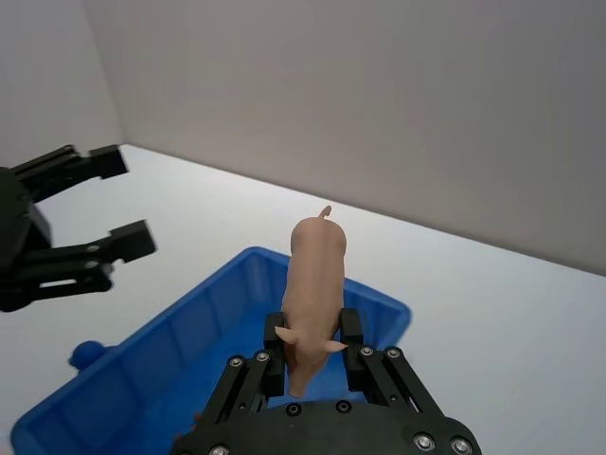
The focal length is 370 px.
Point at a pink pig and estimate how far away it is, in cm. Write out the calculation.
Location: (312, 302)
Endpoints: (310, 217), (310, 378)
Apparent size = 378 - 217 = 161 px
Real size ≈ 7.7 cm
Distance = focal length · real size / apparent size = 370 · 7.7 / 161 = 17.7 cm
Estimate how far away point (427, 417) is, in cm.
10.9
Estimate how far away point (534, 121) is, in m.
0.397
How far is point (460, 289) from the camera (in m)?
0.420
